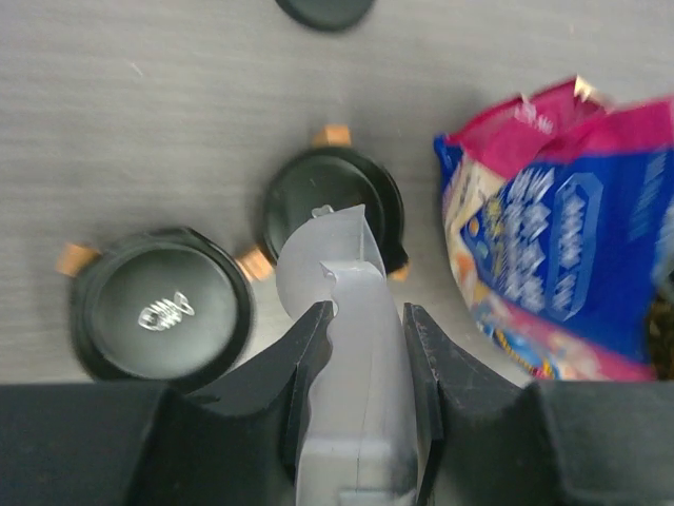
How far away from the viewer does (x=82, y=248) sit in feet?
1.081

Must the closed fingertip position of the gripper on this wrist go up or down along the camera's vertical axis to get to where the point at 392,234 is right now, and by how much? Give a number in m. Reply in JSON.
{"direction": "up", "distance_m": 0.036}

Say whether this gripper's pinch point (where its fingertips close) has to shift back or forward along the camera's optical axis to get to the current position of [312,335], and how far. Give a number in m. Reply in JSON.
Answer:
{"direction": "back", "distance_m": 0.040}

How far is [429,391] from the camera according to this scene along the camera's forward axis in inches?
3.02

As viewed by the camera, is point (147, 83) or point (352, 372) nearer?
point (352, 372)

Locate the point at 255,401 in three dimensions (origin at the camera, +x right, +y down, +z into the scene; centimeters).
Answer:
(-1.2, 2.2, 6.9)

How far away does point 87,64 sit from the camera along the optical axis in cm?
36.7

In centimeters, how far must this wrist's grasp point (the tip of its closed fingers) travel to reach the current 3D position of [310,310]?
2.5

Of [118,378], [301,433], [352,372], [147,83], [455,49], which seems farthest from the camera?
[455,49]

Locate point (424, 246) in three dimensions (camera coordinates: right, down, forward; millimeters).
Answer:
(94, -7, 479)

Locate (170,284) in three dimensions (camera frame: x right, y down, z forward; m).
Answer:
(-0.130, 0.025, 0.368)

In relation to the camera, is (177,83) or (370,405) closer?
(370,405)

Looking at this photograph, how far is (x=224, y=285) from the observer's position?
1.255 feet

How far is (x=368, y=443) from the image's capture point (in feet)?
0.296

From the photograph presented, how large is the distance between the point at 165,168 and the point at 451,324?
0.323 meters

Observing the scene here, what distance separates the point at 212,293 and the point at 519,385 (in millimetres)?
378

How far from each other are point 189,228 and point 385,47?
263mm

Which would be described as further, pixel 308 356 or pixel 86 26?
pixel 86 26

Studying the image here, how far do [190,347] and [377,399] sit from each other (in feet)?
0.991

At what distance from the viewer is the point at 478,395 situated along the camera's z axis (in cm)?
7.0

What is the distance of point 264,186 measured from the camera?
1.369ft

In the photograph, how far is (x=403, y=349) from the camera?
123 millimetres

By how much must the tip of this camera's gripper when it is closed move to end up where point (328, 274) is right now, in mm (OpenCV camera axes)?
(-12, -11, 23)

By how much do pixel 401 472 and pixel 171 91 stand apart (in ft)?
1.244

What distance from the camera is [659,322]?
255mm

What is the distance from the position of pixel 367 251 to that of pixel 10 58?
331 millimetres

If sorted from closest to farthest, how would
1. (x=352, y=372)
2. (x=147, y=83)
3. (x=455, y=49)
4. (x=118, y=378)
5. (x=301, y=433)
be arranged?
1. (x=301, y=433)
2. (x=352, y=372)
3. (x=118, y=378)
4. (x=147, y=83)
5. (x=455, y=49)
